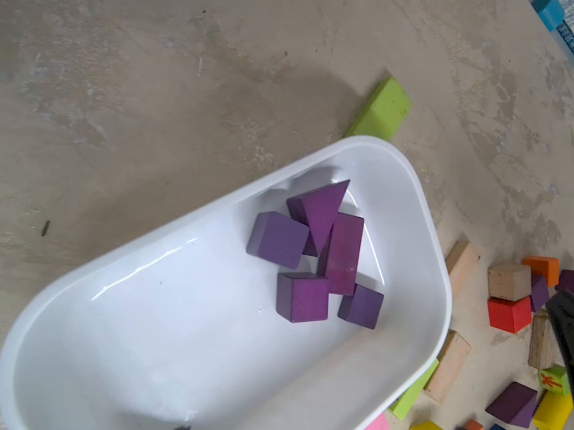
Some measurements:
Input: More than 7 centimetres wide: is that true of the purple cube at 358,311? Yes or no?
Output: no
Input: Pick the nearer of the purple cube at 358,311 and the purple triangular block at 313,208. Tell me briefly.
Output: The purple triangular block, it seems.
